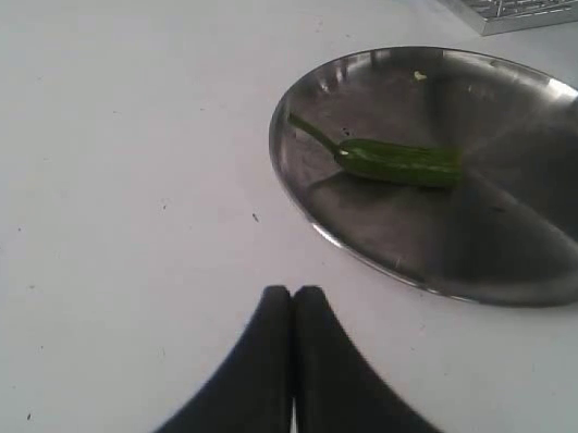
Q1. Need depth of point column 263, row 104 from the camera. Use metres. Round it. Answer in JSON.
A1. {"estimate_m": 0.40}

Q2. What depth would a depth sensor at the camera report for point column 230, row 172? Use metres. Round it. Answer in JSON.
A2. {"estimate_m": 0.34}

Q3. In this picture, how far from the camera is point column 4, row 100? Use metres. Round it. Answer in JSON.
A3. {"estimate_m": 0.38}

